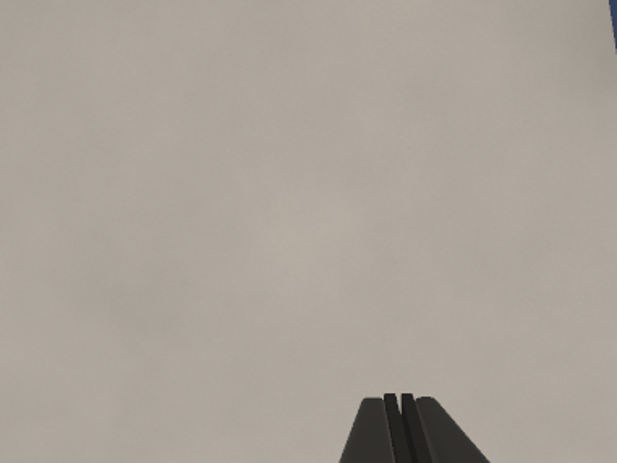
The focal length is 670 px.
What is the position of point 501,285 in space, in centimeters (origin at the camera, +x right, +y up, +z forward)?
(5.9, -1.7, 20.5)

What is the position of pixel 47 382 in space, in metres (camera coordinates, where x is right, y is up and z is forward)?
(-0.088, -0.051, 0.227)

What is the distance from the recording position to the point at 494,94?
0.637ft

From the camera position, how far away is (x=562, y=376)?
0.209 meters

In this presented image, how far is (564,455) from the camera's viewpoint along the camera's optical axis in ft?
0.703

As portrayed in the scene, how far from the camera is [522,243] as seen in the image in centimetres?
20.2

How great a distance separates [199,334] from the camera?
21.8cm

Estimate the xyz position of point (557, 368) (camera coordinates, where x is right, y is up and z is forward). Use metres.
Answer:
(0.078, -0.043, 0.209)

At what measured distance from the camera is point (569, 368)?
0.208m

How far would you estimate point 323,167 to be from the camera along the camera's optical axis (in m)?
0.203

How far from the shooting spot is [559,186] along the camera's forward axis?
0.198 metres

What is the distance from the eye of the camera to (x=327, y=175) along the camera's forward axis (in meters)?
0.204
